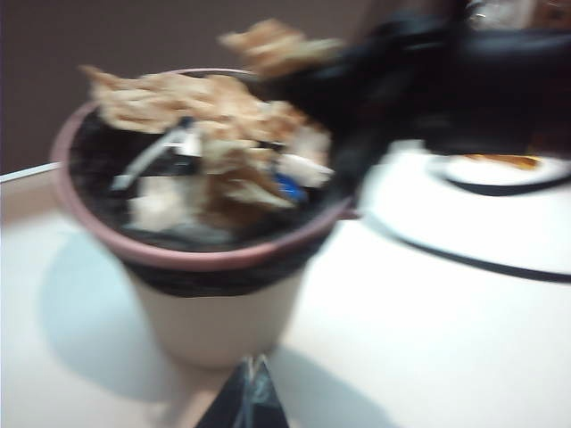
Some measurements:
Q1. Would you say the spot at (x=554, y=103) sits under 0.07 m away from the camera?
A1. No

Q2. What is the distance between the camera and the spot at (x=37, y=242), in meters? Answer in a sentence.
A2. Seen from the camera, the spot at (x=37, y=242) lies at a depth of 0.575 m.

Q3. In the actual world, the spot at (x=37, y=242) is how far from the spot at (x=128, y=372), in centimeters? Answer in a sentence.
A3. The distance separating the spot at (x=37, y=242) and the spot at (x=128, y=372) is roughly 24.9 cm.

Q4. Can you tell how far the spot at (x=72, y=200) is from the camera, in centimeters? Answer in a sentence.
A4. From the lens, the spot at (x=72, y=200) is about 29.1 cm away.

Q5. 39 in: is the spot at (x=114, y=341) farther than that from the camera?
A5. No

